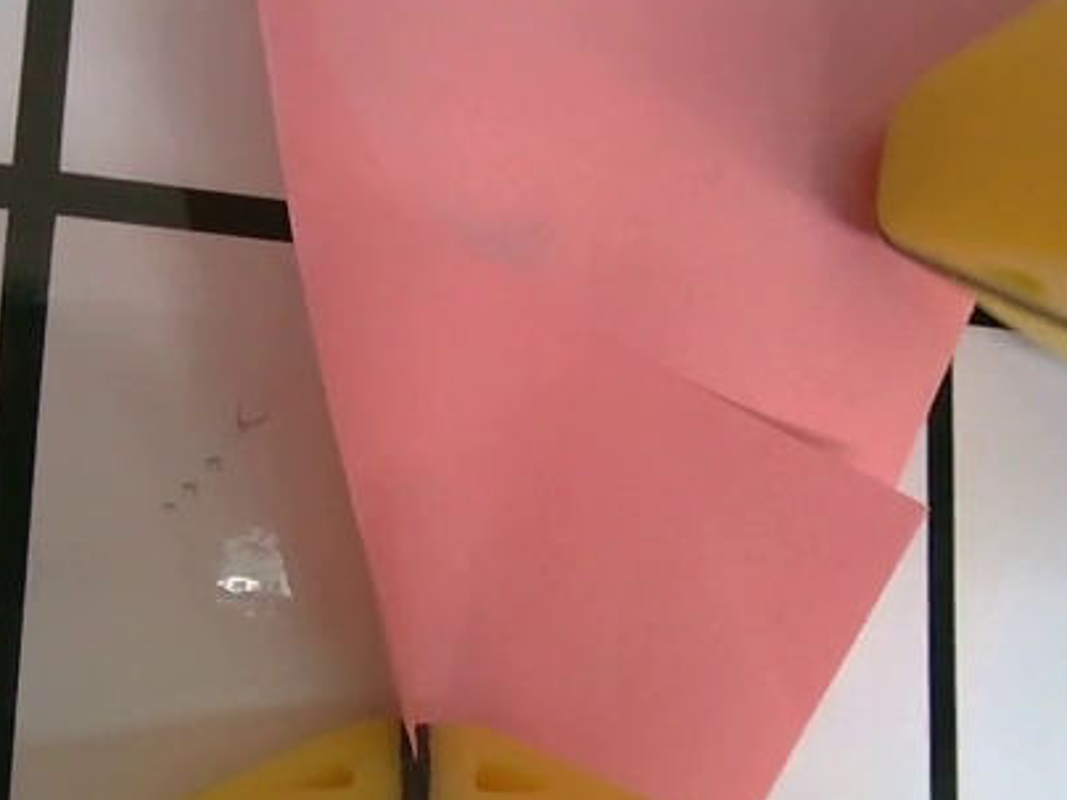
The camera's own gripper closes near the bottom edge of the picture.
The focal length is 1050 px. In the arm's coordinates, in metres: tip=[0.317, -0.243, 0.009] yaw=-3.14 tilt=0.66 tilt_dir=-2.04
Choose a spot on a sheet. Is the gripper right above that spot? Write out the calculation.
Sheet: at (621, 283)
Where the gripper would land: (406, 769)
Error right in the image ≈ 0.020 m
Error up in the image ≈ 0.046 m
Image right, in the arm's axes = (cos(yaw), sin(yaw)) = (cos(-3.14), sin(-3.14)) = (-1.000, -0.002)
Image up, in the arm's axes = (-sin(yaw), cos(yaw)) = (0.002, -1.000)
Move = error right × image right + error up × image up = 0.020 × (-1.000, -0.002) + 0.046 × (0.002, -1.000) = (-0.020, -0.046) m
Target = tip + move = (0.317, -0.243) + (-0.020, -0.046) = (0.297, -0.289) m
Distance to move = √((-0.020)² + (-0.046)²) = 0.050 m
Lined up (within 0.02 m)? 0.050 ≥ 0.02, so no
